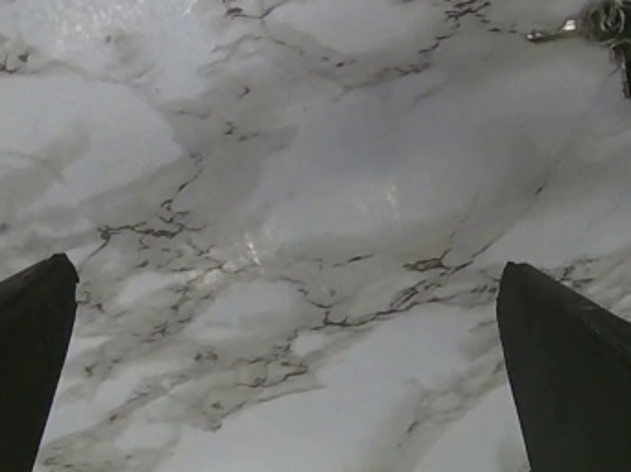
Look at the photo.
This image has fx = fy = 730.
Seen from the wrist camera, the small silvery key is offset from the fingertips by 0.107 m right.
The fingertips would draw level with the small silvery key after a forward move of 0.121 m.
